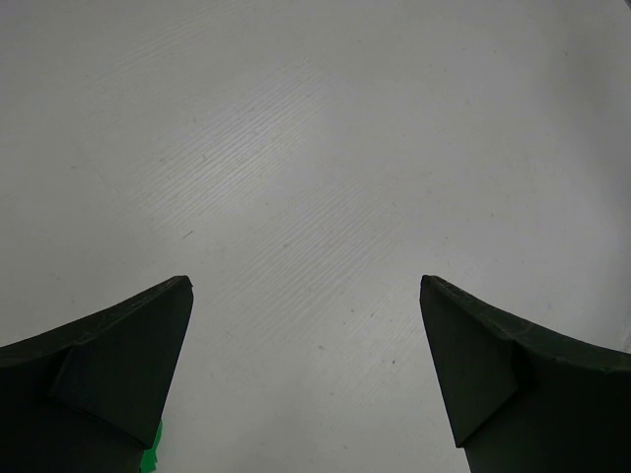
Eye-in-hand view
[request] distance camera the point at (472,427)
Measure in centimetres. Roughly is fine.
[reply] It's about 10 cm away.
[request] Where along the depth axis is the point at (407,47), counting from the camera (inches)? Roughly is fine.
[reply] Estimated at 16 in.
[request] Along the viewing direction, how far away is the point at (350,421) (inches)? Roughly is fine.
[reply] Looks like 13 in.
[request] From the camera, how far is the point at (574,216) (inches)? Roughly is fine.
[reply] Estimated at 18 in.
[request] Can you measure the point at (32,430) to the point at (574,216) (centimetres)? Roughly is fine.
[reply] Just about 54 cm.
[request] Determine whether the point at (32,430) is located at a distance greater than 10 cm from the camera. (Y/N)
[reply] N
